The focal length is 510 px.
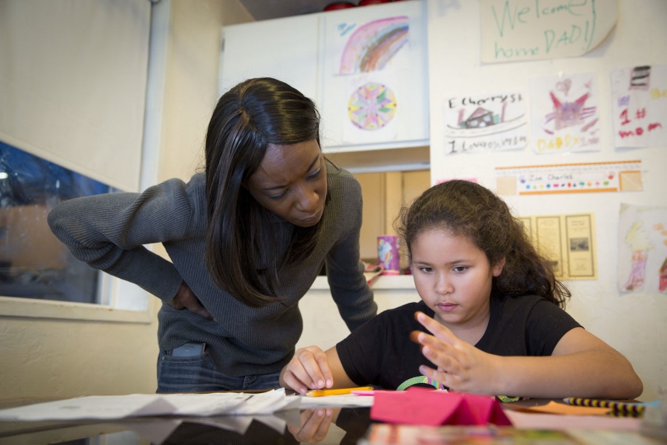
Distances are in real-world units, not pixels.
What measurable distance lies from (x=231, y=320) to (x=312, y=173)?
1.13ft

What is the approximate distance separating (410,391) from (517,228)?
58cm

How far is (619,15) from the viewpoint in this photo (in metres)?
1.65

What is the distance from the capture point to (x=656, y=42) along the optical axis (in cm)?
162

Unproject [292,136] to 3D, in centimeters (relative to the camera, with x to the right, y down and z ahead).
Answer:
(-7, -14, 82)

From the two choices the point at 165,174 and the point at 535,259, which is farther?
the point at 165,174

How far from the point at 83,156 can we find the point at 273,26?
1014mm

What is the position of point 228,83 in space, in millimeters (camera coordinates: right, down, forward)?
(-451, -598, 2193)

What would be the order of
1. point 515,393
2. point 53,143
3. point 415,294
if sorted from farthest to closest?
1. point 415,294
2. point 53,143
3. point 515,393

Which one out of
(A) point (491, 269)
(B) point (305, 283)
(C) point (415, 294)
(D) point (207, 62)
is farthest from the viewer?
(D) point (207, 62)

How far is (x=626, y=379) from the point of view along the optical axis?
0.65 meters

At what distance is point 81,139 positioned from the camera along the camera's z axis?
150 cm

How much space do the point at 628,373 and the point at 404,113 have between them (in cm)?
139

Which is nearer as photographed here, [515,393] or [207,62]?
[515,393]

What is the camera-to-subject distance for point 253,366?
1.04m

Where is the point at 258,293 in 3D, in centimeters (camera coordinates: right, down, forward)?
(-13, 13, 92)

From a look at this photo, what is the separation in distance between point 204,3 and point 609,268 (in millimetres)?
1821

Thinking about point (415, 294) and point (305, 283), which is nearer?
point (305, 283)

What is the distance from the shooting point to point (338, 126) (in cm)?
199

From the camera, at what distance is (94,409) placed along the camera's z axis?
52 cm

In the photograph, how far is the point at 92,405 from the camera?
1.82 ft

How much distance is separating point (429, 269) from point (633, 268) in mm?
984

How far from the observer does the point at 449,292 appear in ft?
2.70
